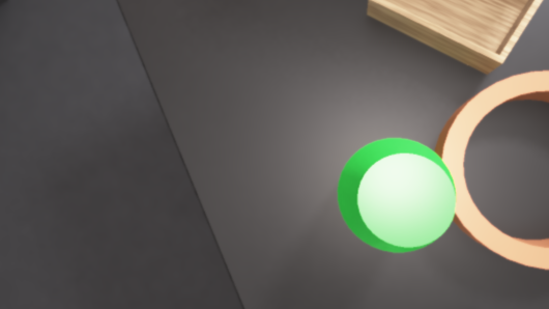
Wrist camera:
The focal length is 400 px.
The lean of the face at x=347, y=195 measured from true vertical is 25°.
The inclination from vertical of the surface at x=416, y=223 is 90°.
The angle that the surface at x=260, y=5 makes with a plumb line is 90°.
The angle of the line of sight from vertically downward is 11°.
